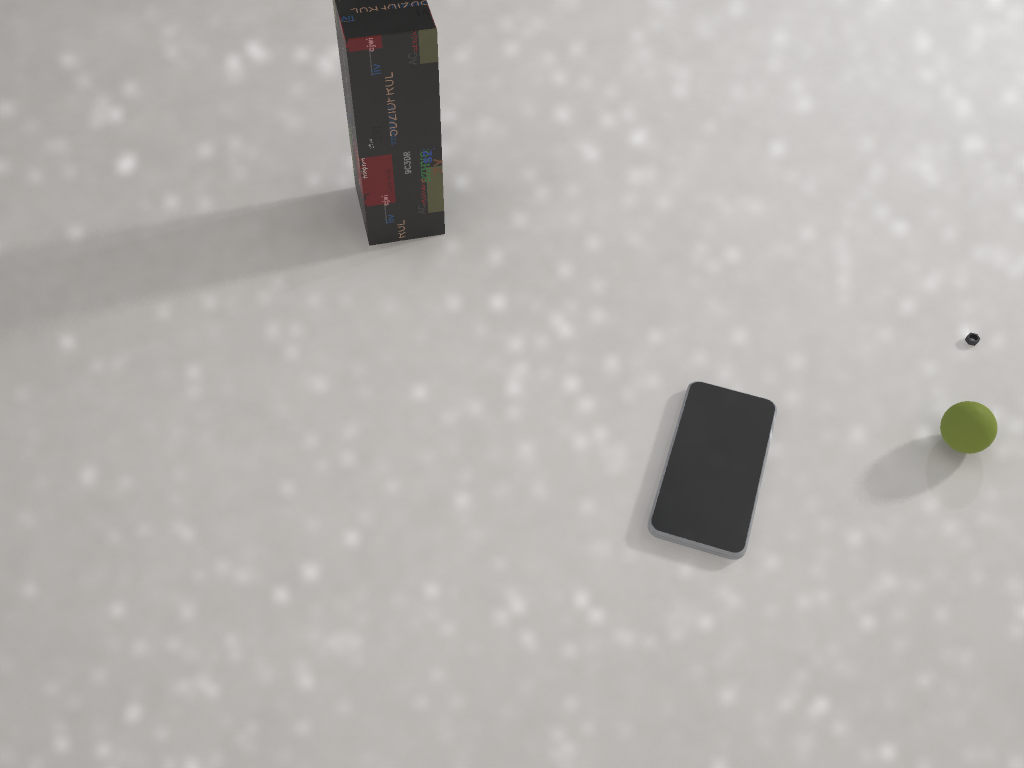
[INFO] closer: the box at [393, 115] or the surface at [450, 118]: the box at [393, 115]
[INFO] viewer distance to the ball at [968, 427]: 77 centimeters
[INFO] the phone at [714, 470] or the surface at [72, 29] farther away: the surface at [72, 29]
[INFO] the surface at [976, 342] camera distance: 86 centimeters
[INFO] true distance the phone at [714, 470] to the box at [393, 115]: 37 centimeters
[INFO] true distance the ball at [968, 427] to the surface at [695, 402]: 20 centimeters
[INFO] depth separation the surface at [695, 402] to the surface at [323, 13]: 34 centimeters
